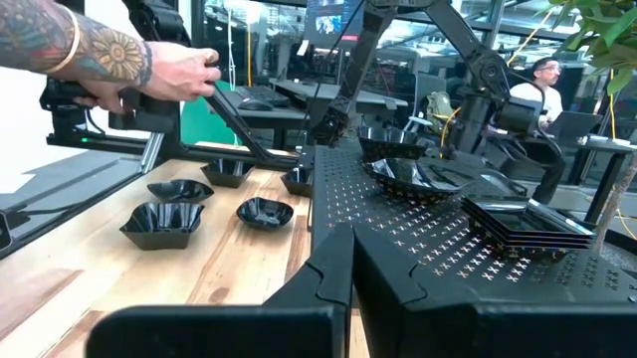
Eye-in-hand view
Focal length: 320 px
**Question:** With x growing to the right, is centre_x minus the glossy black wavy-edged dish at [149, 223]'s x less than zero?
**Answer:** no

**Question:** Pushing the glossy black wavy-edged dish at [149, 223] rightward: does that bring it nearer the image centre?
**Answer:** yes

